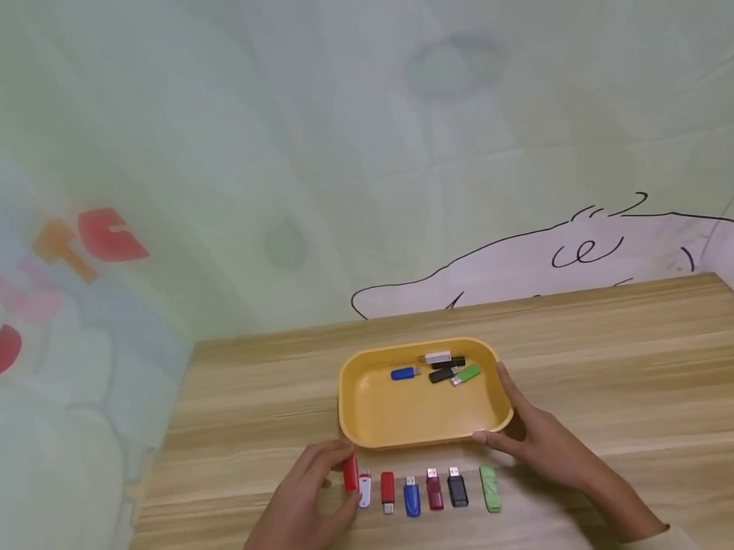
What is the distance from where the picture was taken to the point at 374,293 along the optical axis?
66.6 centimetres

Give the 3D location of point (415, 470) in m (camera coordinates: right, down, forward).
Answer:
(0.068, 0.302, 0.518)

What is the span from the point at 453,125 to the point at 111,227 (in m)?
0.471

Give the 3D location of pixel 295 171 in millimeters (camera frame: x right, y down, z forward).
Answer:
(-91, -146, 478)

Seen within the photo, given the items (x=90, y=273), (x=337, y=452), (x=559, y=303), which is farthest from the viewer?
(x=559, y=303)

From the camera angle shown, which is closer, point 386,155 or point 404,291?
point 386,155

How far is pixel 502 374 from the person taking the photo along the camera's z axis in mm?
529

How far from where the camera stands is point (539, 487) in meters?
0.481

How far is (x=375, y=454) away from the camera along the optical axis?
0.540 m

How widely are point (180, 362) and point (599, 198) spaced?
0.742 metres

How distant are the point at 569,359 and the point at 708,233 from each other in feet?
1.068

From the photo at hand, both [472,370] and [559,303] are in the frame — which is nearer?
[472,370]

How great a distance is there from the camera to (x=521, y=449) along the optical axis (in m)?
0.451

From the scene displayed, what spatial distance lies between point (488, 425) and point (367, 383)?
19.8 cm

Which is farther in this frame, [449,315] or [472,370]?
[449,315]

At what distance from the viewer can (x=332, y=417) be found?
1.935 ft

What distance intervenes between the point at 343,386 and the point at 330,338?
140 millimetres

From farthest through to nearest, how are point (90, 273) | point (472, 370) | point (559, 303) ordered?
point (559, 303), point (472, 370), point (90, 273)

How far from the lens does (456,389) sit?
0.593 metres

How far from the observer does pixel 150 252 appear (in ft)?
1.813

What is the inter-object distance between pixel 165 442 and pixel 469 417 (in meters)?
0.471

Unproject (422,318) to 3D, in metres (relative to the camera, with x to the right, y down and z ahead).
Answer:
(0.104, 0.091, 0.702)

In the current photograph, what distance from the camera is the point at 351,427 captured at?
53.8 centimetres
